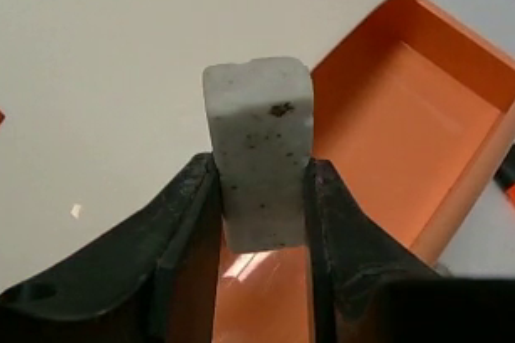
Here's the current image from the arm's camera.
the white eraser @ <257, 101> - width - 19 millimetres
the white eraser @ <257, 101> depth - 119 millimetres
